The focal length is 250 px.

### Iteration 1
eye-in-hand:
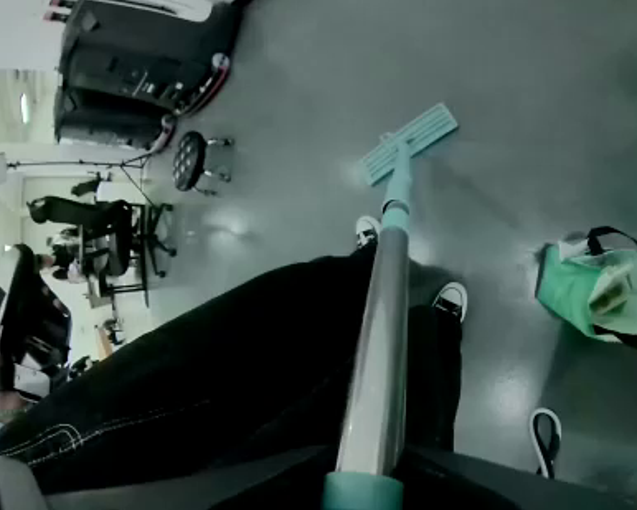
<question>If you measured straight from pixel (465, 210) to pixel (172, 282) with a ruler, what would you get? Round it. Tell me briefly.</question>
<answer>Straight-line distance, pixel (465, 210) to pixel (172, 282): 2.4 metres.</answer>
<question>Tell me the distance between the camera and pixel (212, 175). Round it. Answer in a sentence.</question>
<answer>Along the camera's viewing axis, pixel (212, 175) is 1.5 metres out.</answer>
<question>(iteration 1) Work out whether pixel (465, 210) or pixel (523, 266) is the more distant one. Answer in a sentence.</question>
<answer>Of the two, pixel (465, 210) and pixel (523, 266), the farther is pixel (465, 210).</answer>
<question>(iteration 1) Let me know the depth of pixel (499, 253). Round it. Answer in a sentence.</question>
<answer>The distance between the lens and pixel (499, 253) is 0.6 metres.</answer>

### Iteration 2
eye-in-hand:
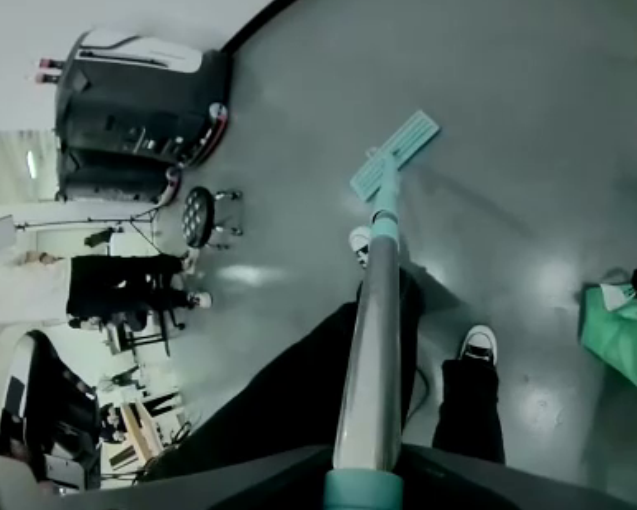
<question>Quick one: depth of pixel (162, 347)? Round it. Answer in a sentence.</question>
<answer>From the lens, pixel (162, 347) is about 2.9 metres away.</answer>
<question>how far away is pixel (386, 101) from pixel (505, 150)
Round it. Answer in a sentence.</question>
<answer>Taking depth into account, pixel (505, 150) and pixel (386, 101) are 0.5 metres apart.</answer>
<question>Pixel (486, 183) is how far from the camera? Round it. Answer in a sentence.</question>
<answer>In camera coordinates, pixel (486, 183) has a depth of 0.6 metres.</answer>
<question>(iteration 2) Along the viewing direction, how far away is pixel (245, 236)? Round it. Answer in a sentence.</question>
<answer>The scene depth at pixel (245, 236) is 1.5 metres.</answer>

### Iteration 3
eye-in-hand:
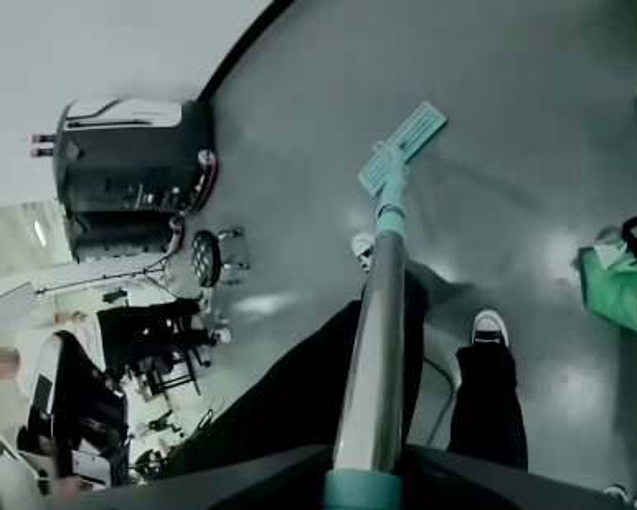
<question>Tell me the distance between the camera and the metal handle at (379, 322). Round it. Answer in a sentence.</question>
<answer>The camera sees the metal handle at (379, 322) at a depth of 0.1 metres.</answer>
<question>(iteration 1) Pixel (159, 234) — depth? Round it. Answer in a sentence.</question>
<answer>The camera sees pixel (159, 234) at a depth of 2.4 metres.</answer>
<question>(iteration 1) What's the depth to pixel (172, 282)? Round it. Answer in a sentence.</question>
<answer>The estimated depth of pixel (172, 282) from the camera is 2.2 metres.</answer>
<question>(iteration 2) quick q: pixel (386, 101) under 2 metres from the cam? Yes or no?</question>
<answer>Yes.</answer>
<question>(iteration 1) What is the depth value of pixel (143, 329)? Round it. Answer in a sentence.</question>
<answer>From the lens, pixel (143, 329) is about 3.2 metres away.</answer>
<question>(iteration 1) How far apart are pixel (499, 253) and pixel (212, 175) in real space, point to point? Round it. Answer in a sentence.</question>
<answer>Going straight from pixel (499, 253) to pixel (212, 175) covers 1.5 metres.</answer>
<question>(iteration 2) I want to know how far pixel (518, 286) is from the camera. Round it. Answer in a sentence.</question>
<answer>Pixel (518, 286) is at a depth of 0.6 metres.</answer>
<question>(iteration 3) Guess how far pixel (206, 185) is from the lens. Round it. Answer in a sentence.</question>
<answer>Pixel (206, 185) sits 1.8 metres from the camera.</answer>
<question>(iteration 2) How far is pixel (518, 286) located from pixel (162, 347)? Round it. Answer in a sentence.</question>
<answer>The real-world distance between pixel (518, 286) and pixel (162, 347) is approximately 3.6 metres.</answer>
